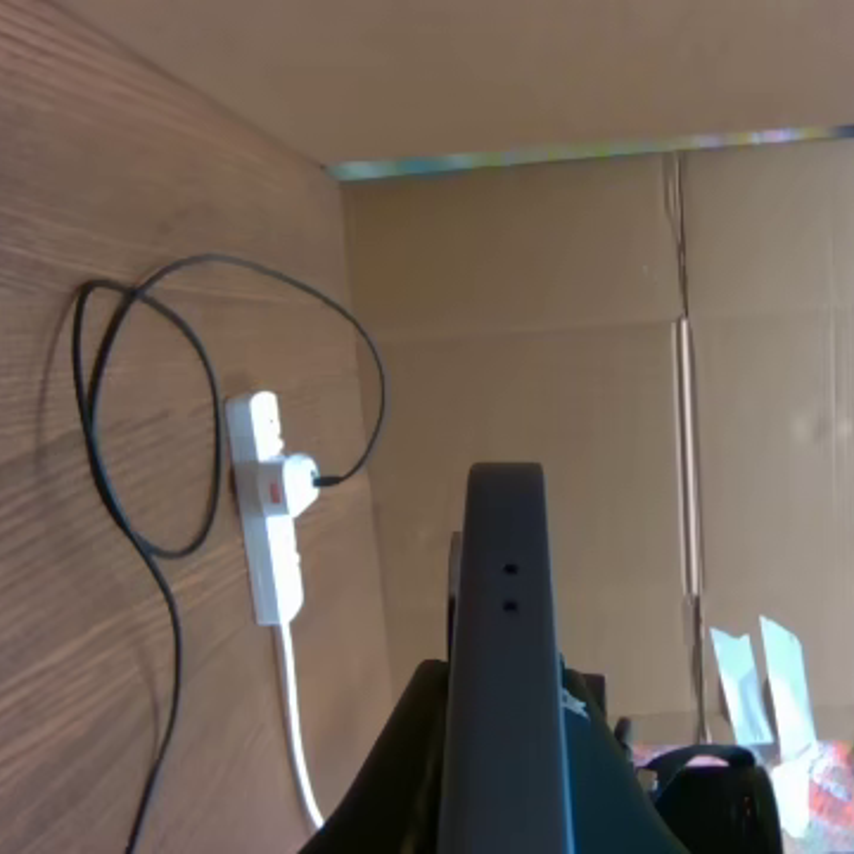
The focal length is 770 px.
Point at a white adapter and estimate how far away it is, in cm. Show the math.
Location: (276, 478)
Edge pixels: (263, 392), (295, 615)
Apparent size = √((295 − 263)² + (615 − 392)²) = 225 px
Actual size ≈ 20.7 cm
Depth = focal length × actual size / apparent size = 770 × 20.7 / 225 = 70.8 cm
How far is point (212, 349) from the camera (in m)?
0.632
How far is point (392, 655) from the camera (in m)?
1.095
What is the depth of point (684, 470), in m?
1.022
